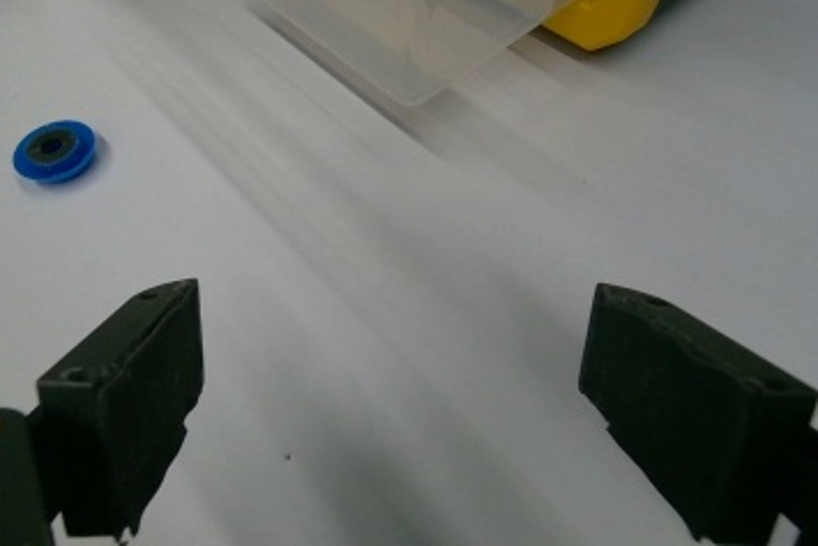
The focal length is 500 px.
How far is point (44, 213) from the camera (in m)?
0.177
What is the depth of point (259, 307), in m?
0.154
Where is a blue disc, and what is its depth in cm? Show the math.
Location: (56, 148)
Endpoints: (14, 152), (93, 152)
Apparent size = 93 − 14 = 79 px
Real size ≈ 2.8 cm
Distance from the camera = focal length × real size ÷ apparent size = 500 × 2.8 ÷ 79 = 17.7 cm
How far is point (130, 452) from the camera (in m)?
0.064
